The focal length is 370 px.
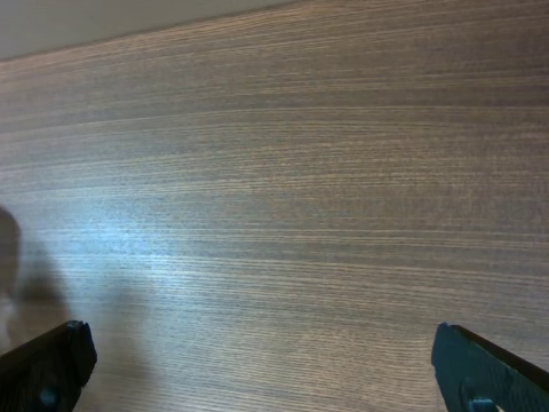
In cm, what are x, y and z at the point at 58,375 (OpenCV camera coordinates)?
(-4.7, 3.7, 7.9)

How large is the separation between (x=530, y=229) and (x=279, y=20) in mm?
267

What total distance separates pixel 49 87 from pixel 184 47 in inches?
6.47

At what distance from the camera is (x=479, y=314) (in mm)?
252

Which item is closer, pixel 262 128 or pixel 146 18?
pixel 262 128

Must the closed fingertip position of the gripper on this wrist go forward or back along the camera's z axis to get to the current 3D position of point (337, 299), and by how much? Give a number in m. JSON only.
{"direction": "forward", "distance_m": 0.181}

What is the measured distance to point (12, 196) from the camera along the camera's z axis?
376 millimetres

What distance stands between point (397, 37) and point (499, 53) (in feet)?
0.254

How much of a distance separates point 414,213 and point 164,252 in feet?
0.676

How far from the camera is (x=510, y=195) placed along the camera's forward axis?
0.263 meters

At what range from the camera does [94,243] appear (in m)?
0.338

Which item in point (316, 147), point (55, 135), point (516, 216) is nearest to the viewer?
point (516, 216)

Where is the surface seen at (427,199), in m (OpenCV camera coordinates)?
(0.112, -0.005, 0.276)

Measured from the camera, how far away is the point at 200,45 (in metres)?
0.358

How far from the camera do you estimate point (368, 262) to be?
0.276 metres

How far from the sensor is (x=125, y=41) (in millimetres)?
384

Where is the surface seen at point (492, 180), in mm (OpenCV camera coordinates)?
(156, -18, 268)

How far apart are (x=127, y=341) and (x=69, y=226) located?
0.127 meters

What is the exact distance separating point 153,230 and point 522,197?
0.945 ft

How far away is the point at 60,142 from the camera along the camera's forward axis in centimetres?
37.6

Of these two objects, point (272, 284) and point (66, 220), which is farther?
point (66, 220)

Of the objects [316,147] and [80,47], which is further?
[80,47]

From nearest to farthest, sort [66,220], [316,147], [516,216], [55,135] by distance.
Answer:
[516,216], [316,147], [66,220], [55,135]

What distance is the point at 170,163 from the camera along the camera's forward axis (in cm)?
33.7

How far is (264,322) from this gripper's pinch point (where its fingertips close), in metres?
0.197

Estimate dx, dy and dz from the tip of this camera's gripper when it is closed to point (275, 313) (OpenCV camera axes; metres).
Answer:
(0.003, 0.047, 0.190)

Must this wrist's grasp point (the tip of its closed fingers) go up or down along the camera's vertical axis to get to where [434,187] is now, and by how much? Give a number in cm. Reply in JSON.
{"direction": "up", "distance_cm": 4.8}
